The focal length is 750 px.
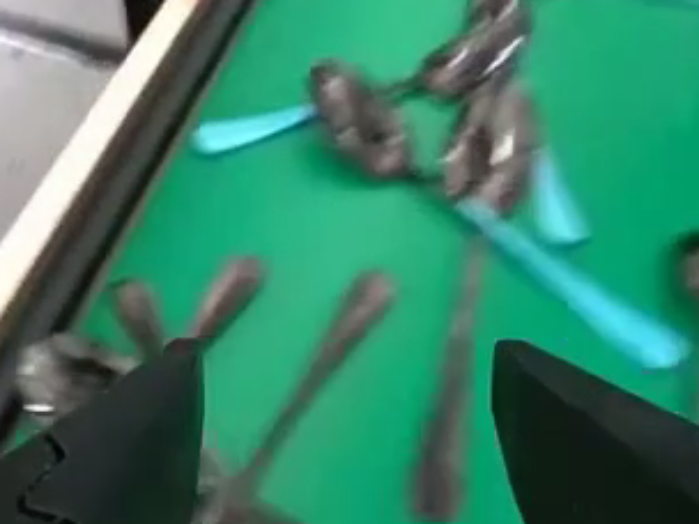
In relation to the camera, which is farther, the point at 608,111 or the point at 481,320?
the point at 608,111

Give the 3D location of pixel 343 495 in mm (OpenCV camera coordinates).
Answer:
(-3, 83, 268)

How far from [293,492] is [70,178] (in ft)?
0.52

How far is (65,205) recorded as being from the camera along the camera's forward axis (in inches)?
11.55

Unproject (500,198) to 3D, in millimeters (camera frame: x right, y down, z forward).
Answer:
(67, -29, 344)

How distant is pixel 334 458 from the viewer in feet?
0.90

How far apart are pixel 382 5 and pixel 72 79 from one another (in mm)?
1176

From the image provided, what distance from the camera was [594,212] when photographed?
0.35m

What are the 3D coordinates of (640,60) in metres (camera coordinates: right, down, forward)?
(0.156, -0.109, 0.414)

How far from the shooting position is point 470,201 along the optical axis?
0.34 meters

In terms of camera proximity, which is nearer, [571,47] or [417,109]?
[417,109]

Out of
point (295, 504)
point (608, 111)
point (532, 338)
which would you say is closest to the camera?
point (295, 504)

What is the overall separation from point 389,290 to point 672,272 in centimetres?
13.0

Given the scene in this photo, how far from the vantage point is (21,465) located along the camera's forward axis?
0.214 feet

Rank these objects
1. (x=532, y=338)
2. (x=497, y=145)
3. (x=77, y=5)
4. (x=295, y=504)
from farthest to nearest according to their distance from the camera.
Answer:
1. (x=77, y=5)
2. (x=497, y=145)
3. (x=532, y=338)
4. (x=295, y=504)

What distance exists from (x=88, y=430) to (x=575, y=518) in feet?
0.18

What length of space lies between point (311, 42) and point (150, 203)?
129 mm

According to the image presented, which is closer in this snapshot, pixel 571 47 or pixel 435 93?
pixel 435 93

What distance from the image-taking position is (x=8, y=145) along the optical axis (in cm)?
131.3

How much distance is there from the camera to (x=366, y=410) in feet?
0.94

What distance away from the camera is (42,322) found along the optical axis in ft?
0.88

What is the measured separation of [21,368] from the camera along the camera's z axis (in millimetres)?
255
